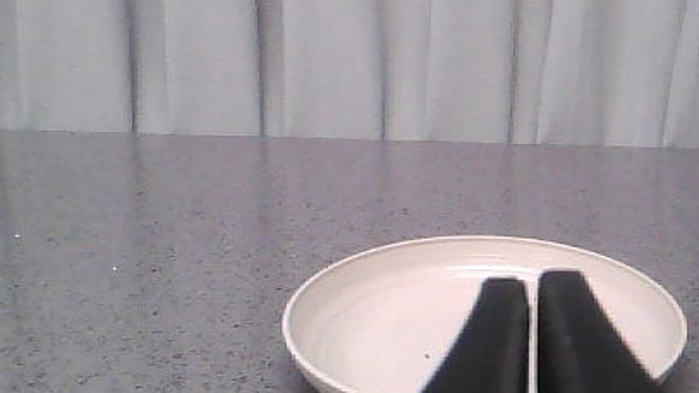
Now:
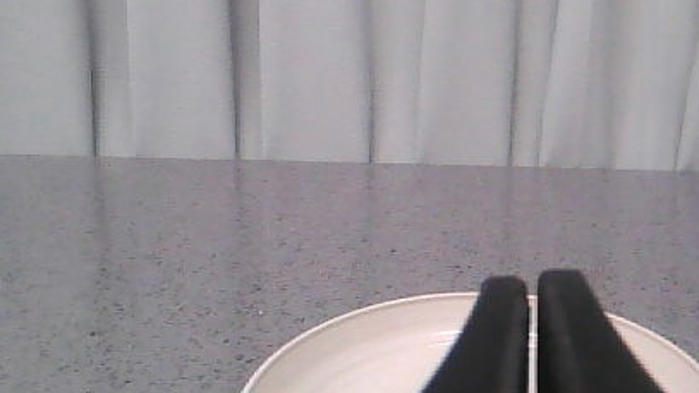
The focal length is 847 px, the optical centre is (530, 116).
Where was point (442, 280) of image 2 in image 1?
[449, 232]
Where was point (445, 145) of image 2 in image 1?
[451, 124]
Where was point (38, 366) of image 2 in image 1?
[111, 293]
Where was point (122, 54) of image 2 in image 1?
[159, 41]
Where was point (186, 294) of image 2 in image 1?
[229, 242]
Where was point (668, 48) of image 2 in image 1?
[654, 36]
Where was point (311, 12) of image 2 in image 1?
[330, 3]
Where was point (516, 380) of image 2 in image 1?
on the gripper
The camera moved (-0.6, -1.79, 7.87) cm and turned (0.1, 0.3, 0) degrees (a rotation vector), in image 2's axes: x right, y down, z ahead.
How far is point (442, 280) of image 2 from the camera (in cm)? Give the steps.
In image 1: (449, 232)
Lens distortion: small
Without the rotation = (449, 232) rotated by (-0.1, -0.3, 0) degrees = (445, 234)
Shift in y = 234 − 280 = -46 px
Pixels from centre = 234 − 116 = 118 px
Depth = (focal length × move down − pixels from centre × move ahead) ÷ shift = (847 × (-1.79) − 118 × 7.87) ÷ (-46) = (-1516.13 − 928.66) ÷ (-46) = -2444.79 ÷ (-46) = 53.1 cm
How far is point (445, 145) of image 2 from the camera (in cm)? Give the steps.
In image 1: (451, 124)
Lens distortion: small
Without the rotation = (451, 124) rotated by (-0.1, -0.3, 0) degrees = (447, 125)
Shift in y = 125 − 145 = -20 px
Pixels from centre = 125 − 116 = 9 px
Depth = (focal length × move down − pixels from centre × move ahead) ÷ shift = (847 × (-1.79) − 9 × 7.87) ÷ (-20) = (-1516.13 − 70.83) ÷ (-20) = -1586.96 ÷ (-20) = 79.3 cm
